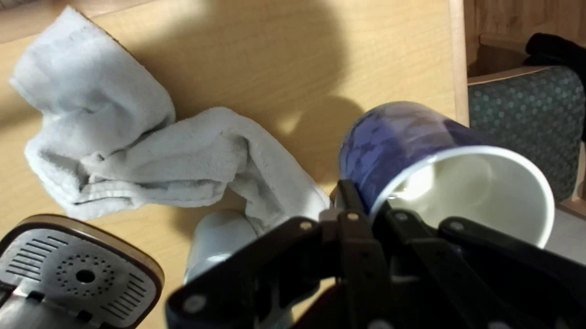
Q1. What's the straight distance from the point at 329,308 over to the crumpled cloth @ 206,156 in millimeters?
A1. The vector from the point at 329,308 to the crumpled cloth @ 206,156 has a length of 235 mm.

Q2. Estimate how far from the lens the crumpled cloth @ 206,156 is. Report lengths in millimeters.
A2. The camera sees the crumpled cloth @ 206,156 at a depth of 298 mm.

Q3. Work out how far the point at 534,19 is from the camera's viewpoint. Report lengths in millimeters.
A3. The depth of the point at 534,19 is 1288 mm.

Q4. What's the depth to the point at 329,308 in millimeters?
A4. The estimated depth of the point at 329,308 from the camera is 85 mm.

Q5. Roughly how much farther back than the point at 73,26 is the point at 265,27 in millimeters?
A5. The distance from the camera to the point at 265,27 exceeds that to the point at 73,26 by 52 mm.

